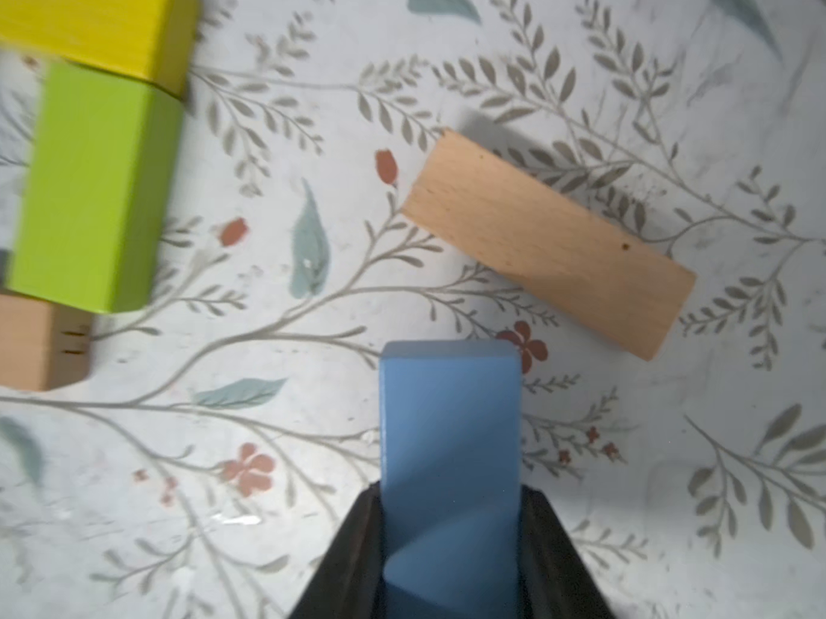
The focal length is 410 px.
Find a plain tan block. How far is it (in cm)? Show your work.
Location: (484, 207)
Opposite edges: (423, 171), (674, 319)
Apparent size = sqrt((674 - 423)^2 + (319 - 171)^2) = 291 px
Actual size ≈ 7.5 cm
Depth = focal length * actual size / apparent size = 410 * 7.5 / 291 = 10.6 cm
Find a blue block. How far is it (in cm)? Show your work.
Location: (452, 385)
Opposite edges: (381, 495), (520, 495)
Apparent size = 520 - 381 = 139 px
Actual size ≈ 2.8 cm
Depth = focal length * actual size / apparent size = 410 * 2.8 / 139 = 8.3 cm
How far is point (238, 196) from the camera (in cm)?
12.3
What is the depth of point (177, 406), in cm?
12.6
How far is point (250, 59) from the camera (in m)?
0.122
